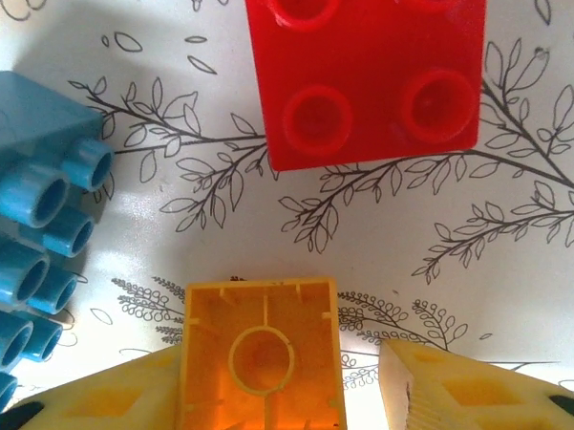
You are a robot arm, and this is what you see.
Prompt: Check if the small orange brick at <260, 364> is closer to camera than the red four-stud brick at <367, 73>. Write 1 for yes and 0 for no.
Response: 0

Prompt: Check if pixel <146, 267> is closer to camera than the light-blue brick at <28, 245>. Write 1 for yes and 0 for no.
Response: 0

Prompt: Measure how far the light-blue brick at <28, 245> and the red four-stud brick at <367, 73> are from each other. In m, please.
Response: 0.064 metres

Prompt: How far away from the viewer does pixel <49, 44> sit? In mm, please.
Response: 69 millimetres

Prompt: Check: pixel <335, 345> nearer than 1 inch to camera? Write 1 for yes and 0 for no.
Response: 0

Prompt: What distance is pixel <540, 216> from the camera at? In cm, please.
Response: 7.9 centimetres

